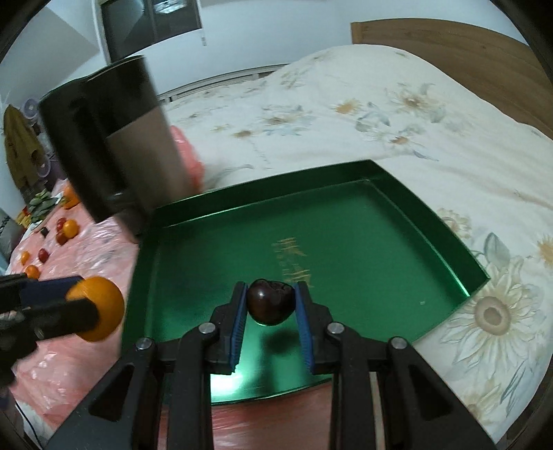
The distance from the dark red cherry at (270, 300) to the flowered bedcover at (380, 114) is 51.2 cm.
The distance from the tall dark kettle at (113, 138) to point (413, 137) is 49.7 cm.
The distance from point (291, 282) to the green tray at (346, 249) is 6.3 cm.
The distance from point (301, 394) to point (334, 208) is 19.5 cm.
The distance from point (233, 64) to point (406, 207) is 193.0 cm.
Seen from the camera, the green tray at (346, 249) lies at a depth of 19.7 cm.
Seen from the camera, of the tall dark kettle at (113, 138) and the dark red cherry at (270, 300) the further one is the tall dark kettle.
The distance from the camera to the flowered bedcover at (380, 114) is 40.6 cm.
